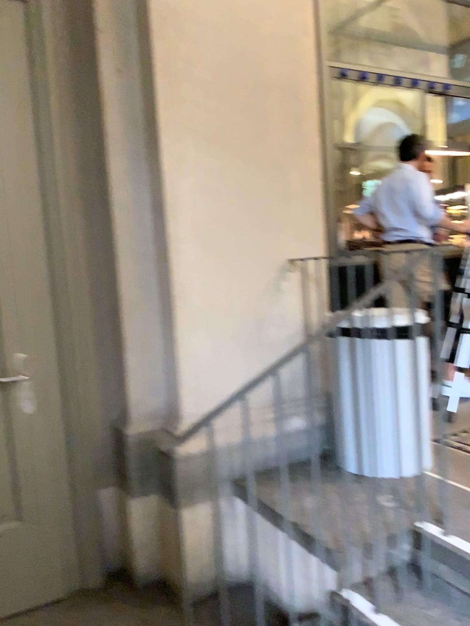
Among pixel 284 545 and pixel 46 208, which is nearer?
pixel 284 545

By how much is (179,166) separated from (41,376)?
1120 mm

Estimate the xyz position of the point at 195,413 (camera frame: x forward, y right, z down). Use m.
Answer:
(2.41, -0.18, 0.47)

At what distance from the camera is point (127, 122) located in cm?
239

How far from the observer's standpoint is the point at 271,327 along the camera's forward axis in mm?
2617

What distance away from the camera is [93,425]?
253cm

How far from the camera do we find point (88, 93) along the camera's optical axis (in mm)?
2461

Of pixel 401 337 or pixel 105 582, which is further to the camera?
pixel 105 582

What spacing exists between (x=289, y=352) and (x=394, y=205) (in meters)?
1.52

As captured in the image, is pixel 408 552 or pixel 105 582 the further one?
pixel 105 582

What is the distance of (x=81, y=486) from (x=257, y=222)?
1.51 m

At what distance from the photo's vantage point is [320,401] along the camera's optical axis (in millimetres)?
2627

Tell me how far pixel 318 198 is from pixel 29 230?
1.43 m

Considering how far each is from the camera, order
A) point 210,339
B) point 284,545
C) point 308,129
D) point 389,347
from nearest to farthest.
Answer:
point 284,545 < point 389,347 < point 210,339 < point 308,129

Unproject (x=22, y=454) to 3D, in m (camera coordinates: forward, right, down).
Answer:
(2.30, -0.94, 0.63)

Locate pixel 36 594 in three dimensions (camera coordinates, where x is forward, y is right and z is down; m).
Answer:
(2.34, -0.89, 1.26)

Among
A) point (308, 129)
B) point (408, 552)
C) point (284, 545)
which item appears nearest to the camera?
point (284, 545)

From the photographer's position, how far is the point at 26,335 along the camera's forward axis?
7.49 feet

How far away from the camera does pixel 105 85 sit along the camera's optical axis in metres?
2.40

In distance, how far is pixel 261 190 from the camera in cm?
257

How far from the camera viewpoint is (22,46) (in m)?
2.23

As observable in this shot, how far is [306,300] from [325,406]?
554 millimetres

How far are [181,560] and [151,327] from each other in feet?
3.42
